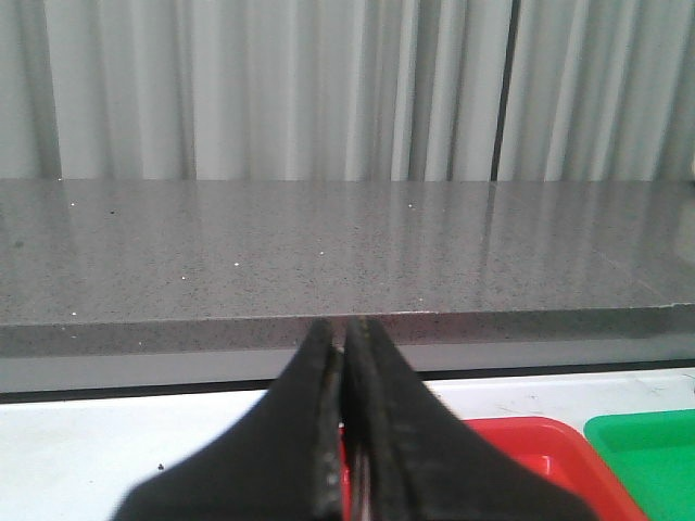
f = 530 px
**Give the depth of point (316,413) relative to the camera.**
around 3.1 inches

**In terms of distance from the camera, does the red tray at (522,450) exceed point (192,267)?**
no

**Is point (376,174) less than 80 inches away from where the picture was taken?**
yes

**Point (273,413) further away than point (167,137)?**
no

